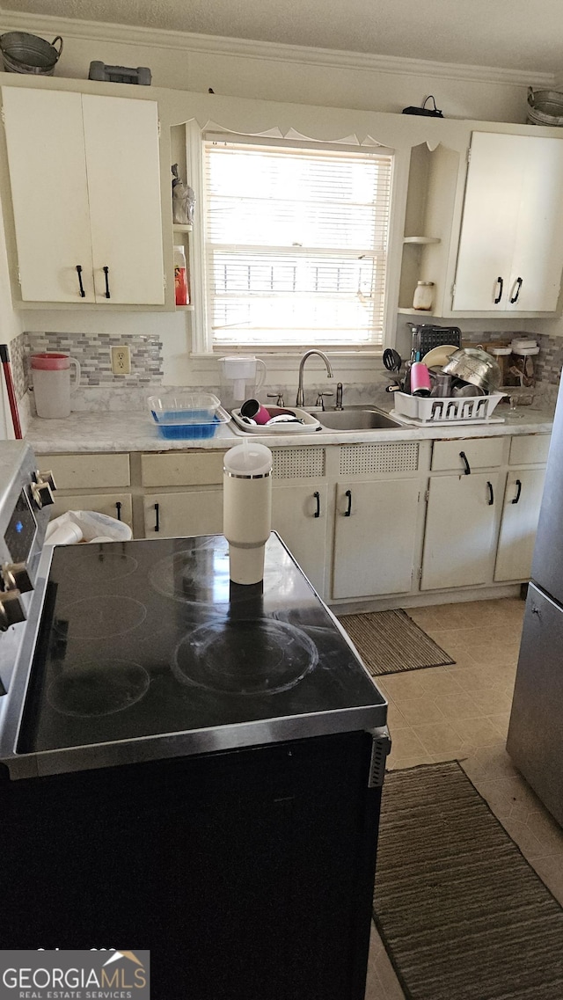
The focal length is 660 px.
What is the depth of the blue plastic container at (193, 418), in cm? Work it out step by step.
Edges: (151, 415), (228, 415)
Real size ≈ 32.9 cm
Size in the image = 228 − 151 = 77 px
Depth = focal length × real size / size in the image = 660 × 32.9 / 77 = 282.0 cm
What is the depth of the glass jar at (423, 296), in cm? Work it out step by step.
Edges: (423, 281), (423, 311)
Real size ≈ 15.3 cm
Size in the image = 311 − 281 = 30 px
Depth = focal length × real size / size in the image = 660 × 15.3 / 30 = 336.6 cm
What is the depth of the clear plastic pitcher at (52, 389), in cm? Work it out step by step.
Edges: (55, 352), (55, 419)
Real size ≈ 30.5 cm
Size in the image = 419 − 352 = 67 px
Depth = focal length × real size / size in the image = 660 × 30.5 / 67 = 300.4 cm
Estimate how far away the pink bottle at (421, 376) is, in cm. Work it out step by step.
Edges: (420, 361), (420, 396)
Real size ≈ 16.7 cm
Size in the image = 396 − 361 = 35 px
Depth = focal length × real size / size in the image = 660 × 16.7 / 35 = 314.9 cm
